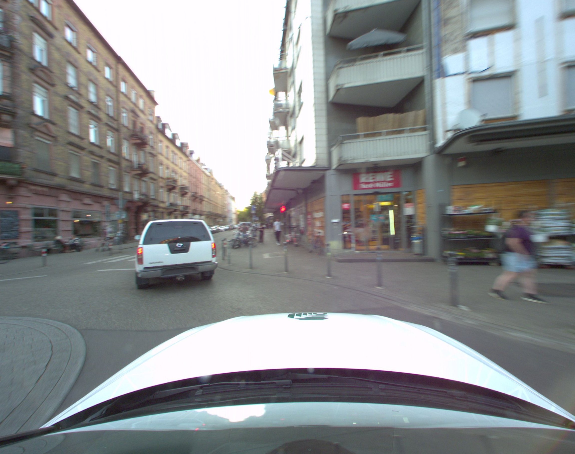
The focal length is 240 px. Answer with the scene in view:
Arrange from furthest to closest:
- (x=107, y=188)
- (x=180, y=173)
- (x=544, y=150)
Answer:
(x=180, y=173) > (x=107, y=188) > (x=544, y=150)

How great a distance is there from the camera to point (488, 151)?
705 centimetres

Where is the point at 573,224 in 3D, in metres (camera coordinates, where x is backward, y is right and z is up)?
(-5.75, 7.45, 0.06)

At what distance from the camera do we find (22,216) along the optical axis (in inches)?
598

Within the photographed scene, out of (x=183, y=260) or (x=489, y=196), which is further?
(x=489, y=196)

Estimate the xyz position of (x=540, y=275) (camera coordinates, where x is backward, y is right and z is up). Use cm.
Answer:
(-515, 581, -110)

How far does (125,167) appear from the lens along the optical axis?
2650 cm

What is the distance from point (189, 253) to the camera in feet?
19.9

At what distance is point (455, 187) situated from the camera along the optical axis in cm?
737

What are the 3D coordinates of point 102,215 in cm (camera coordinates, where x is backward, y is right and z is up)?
(-2277, -1632, 104)

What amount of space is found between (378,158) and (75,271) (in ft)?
39.8

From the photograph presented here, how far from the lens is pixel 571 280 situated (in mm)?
4701

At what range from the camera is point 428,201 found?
7775 mm

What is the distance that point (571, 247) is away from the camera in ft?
18.9

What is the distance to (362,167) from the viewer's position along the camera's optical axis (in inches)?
363

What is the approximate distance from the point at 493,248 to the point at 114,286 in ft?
29.1

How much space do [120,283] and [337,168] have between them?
8.07m

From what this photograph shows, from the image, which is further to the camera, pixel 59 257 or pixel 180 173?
pixel 180 173

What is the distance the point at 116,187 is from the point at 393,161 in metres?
26.3

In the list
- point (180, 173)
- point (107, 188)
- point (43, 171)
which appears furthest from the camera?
point (180, 173)

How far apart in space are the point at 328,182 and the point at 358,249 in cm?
289

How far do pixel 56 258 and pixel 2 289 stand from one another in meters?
9.45

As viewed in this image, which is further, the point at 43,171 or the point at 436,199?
the point at 43,171
